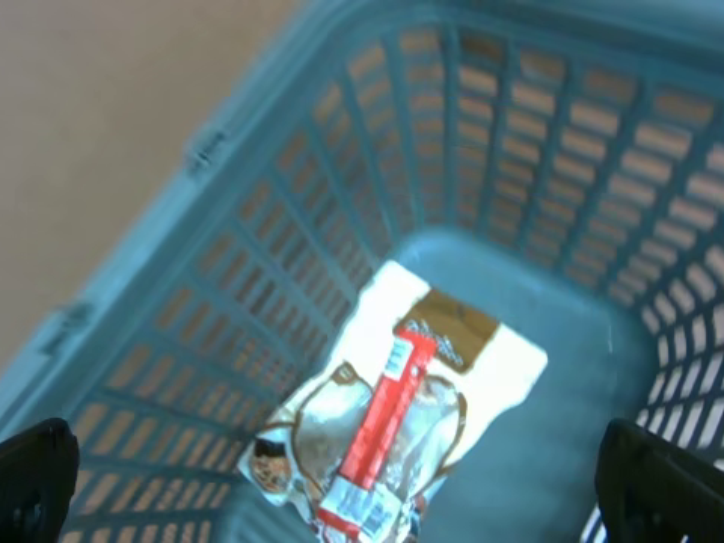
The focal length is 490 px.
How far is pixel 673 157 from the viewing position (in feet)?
0.864

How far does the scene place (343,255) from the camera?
1.255ft

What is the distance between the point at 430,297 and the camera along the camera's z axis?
0.435 metres

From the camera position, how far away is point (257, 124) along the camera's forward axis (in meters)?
0.245

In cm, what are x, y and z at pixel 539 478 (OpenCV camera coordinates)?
(13.2, 15.6, 37.5)

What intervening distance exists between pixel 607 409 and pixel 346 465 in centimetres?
20.4

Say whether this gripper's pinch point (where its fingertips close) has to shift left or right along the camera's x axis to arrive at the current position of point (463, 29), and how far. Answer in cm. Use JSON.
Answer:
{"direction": "right", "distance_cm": 6.2}

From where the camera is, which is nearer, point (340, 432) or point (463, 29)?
point (463, 29)

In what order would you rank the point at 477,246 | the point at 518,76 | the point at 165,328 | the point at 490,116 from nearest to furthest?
the point at 165,328, the point at 518,76, the point at 490,116, the point at 477,246

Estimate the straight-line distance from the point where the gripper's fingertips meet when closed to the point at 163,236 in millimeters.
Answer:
167

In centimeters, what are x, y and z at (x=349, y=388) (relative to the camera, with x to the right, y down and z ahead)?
(-1.2, 9.8, 41.1)

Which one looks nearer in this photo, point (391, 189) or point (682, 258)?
point (682, 258)

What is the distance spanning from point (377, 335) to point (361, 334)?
15mm

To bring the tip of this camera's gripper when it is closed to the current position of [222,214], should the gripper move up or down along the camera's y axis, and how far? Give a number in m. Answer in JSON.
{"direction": "up", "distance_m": 0.064}

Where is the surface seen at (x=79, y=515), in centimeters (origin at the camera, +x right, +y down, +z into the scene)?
(-15.4, 13.3, 25.4)

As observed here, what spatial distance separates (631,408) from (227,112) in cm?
35.5

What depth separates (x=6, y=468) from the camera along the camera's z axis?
0.232ft

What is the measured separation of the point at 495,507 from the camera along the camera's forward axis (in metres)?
0.373

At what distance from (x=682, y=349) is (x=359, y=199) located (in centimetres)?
24.7

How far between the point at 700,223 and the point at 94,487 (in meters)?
0.370

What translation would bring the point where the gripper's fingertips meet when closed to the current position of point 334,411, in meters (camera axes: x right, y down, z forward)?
(-0.016, 0.081, 0.307)

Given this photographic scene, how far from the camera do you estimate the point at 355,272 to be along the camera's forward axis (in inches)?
16.25

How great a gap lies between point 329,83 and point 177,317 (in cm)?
15.5

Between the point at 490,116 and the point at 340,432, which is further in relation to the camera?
the point at 340,432

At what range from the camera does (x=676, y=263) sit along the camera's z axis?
0.327 m

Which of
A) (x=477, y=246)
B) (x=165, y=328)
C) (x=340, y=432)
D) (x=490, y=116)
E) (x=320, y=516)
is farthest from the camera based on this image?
(x=477, y=246)

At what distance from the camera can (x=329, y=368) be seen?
424 millimetres
